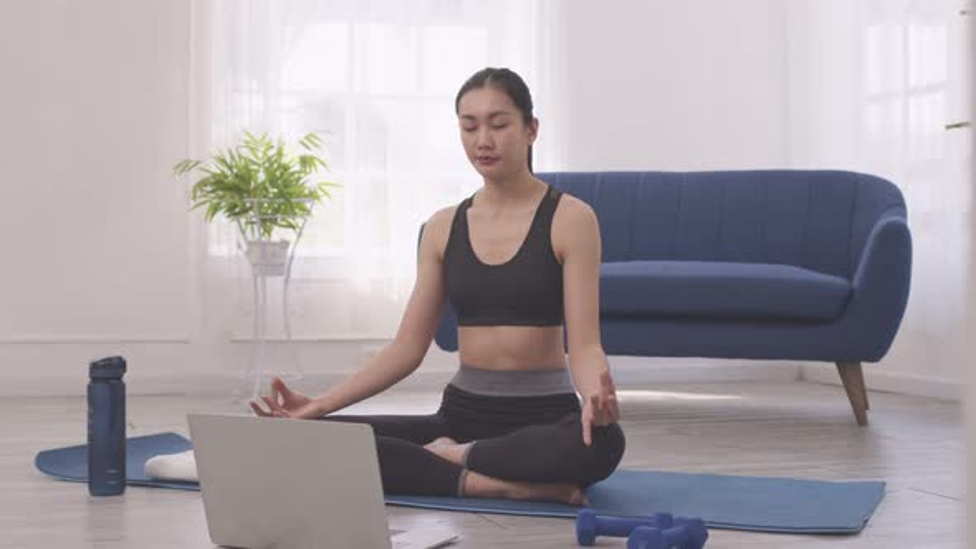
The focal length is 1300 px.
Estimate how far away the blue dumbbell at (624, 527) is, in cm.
195.3
